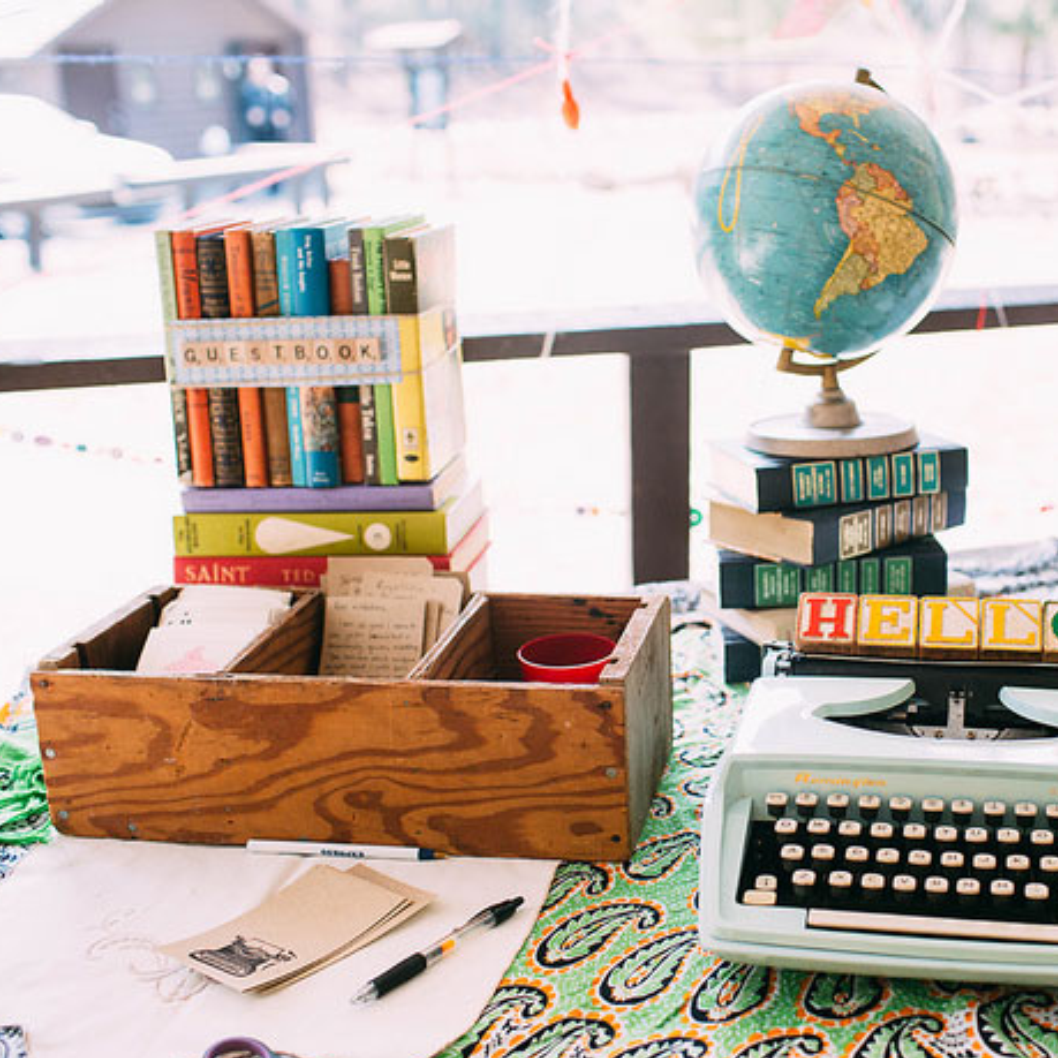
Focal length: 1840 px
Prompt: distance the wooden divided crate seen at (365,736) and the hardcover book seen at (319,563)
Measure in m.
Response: 0.25 metres

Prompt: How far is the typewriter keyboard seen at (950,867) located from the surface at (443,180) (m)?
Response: 1.20 metres

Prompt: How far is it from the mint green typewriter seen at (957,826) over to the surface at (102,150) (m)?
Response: 1.21 metres

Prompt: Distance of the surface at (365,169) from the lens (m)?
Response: 2.01 metres

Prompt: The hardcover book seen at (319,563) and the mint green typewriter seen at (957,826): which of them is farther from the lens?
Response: the hardcover book

